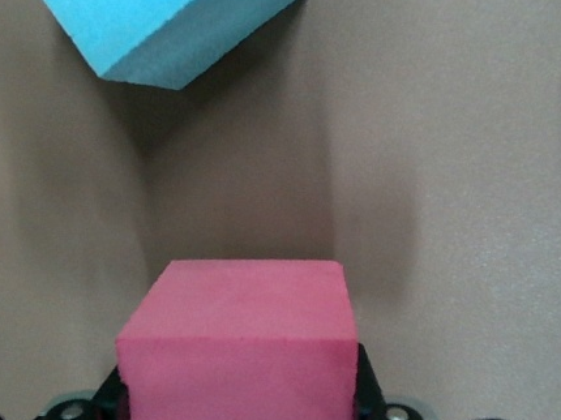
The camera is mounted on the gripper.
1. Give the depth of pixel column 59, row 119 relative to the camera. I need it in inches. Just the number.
7.6
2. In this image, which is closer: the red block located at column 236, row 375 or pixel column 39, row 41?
red block located at column 236, row 375
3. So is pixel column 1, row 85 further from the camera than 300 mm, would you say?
no
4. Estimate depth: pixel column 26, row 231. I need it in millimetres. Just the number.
205
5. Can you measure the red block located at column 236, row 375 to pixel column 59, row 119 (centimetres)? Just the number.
12.8
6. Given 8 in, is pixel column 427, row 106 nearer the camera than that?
yes
